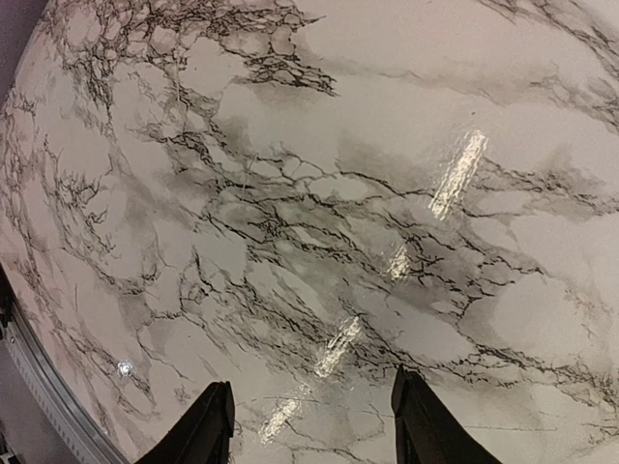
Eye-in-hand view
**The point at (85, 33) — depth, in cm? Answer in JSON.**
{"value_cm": 28.1}

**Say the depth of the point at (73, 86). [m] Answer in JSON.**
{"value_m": 0.282}

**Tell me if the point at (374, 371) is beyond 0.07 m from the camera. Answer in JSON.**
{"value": true}

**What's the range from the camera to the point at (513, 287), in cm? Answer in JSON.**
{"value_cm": 14.8}

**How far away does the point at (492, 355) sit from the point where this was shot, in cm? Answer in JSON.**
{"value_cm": 15.0}

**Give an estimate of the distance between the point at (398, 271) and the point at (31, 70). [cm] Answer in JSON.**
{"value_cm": 54.3}

